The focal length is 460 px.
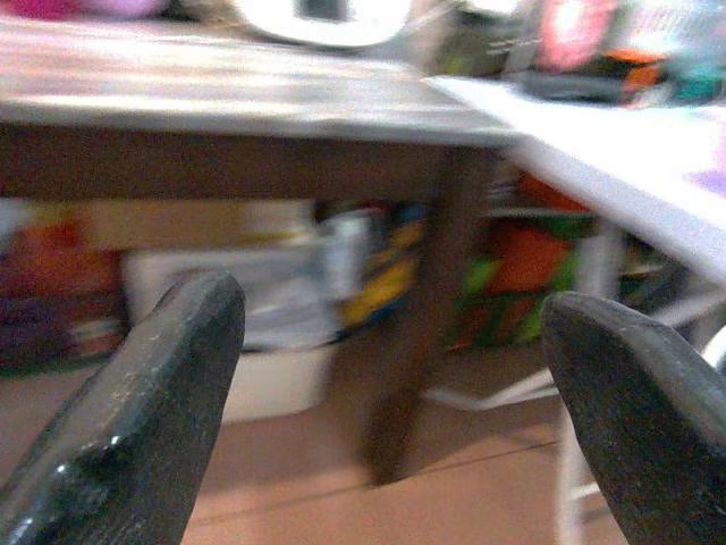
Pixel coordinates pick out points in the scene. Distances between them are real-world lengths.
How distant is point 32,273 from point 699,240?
104.0 cm

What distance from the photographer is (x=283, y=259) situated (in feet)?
3.189

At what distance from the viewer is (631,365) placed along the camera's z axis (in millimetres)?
72

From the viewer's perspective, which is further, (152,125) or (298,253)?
(298,253)

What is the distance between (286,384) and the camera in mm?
897

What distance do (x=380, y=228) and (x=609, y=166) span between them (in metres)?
0.609

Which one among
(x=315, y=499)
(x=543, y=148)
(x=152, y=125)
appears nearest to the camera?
(x=152, y=125)

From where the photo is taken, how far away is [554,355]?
96 millimetres

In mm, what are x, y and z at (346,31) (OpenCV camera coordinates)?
(-31, -372, 718)

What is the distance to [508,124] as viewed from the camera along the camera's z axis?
487 millimetres

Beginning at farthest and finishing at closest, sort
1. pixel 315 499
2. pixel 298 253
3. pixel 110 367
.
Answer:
pixel 298 253 → pixel 315 499 → pixel 110 367

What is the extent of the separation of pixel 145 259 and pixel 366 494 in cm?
61.2

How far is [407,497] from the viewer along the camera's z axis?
0.865 metres

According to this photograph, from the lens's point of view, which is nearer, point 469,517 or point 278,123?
point 278,123

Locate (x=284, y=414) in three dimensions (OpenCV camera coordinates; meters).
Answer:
(-0.170, 0.298, 0.957)

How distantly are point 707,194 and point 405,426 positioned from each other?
0.560 metres

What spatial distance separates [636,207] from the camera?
0.409 m

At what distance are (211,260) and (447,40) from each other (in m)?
0.683

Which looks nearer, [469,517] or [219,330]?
[219,330]

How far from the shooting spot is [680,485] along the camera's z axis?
0.062m

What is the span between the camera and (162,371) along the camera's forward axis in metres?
0.064

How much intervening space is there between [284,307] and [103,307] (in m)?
0.391

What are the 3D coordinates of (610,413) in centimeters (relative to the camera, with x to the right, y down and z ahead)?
(4.1, 2.4, 7.6)
